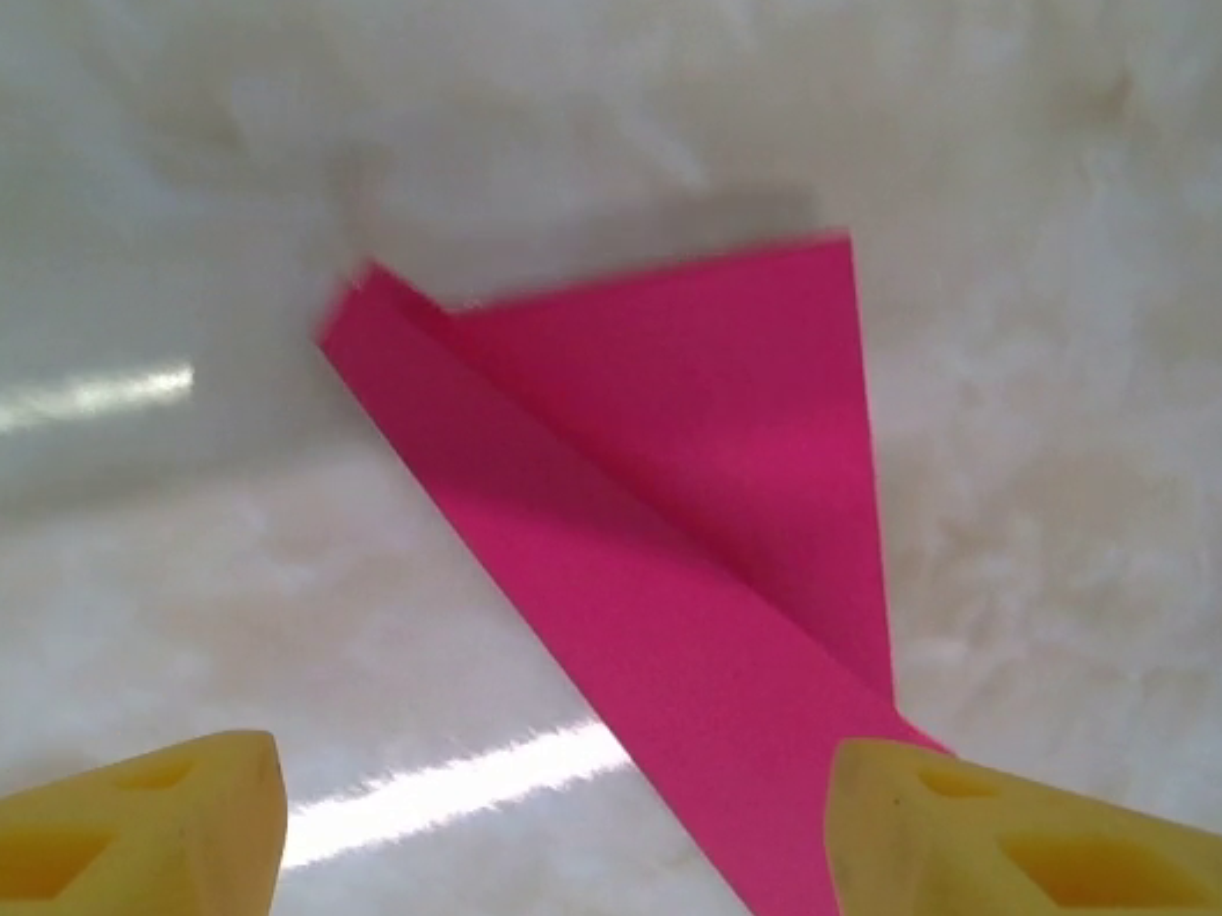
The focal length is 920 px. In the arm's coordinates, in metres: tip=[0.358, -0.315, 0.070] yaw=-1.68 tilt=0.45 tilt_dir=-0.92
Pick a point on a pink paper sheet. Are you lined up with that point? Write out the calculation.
Pink paper sheet: at (641, 448)
Going straight down, the gripper lands at: (446, 614)
Offset right in the picture ≈ 0.031 m
Offset up in the picture ≈ 0.026 m
Picture right, in the arm's axes = (cos(yaw), sin(yaw)) = (cos(-1.68), sin(-1.68)) = (-0.109, -0.994)
Picture up, in the arm's axes = (-sin(yaw), cos(yaw)) = (0.994, -0.109)
Move = offset right * picture right + offset up * picture up = 0.031 * (-0.109, -0.994) + 0.026 * (0.994, -0.109) = (0.022, -0.034) m
New position = tip + move = (0.358, -0.315) + (0.022, -0.034) = (0.380, -0.349) m
Distance to move = sqrt(0.022^2 + (-0.034)^2) = 0.040 m
Lined up (within 0.02 m)? 0.040 >= 0.02, so no
